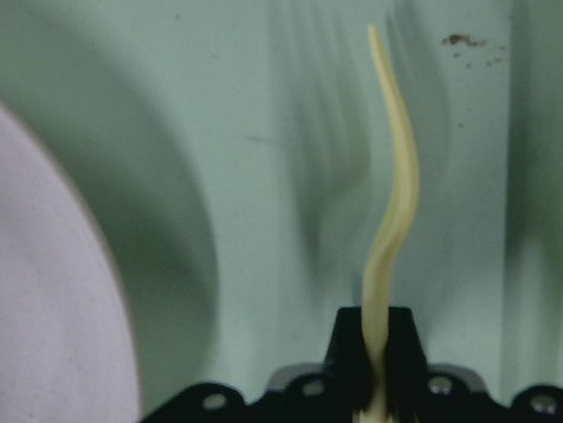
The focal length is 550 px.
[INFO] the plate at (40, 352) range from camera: 16 centimeters
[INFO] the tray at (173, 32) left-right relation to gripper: Left
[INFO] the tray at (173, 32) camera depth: 15 centimeters
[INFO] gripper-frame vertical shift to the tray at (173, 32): 9 centimeters up
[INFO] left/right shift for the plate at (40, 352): 10 centimeters to the left
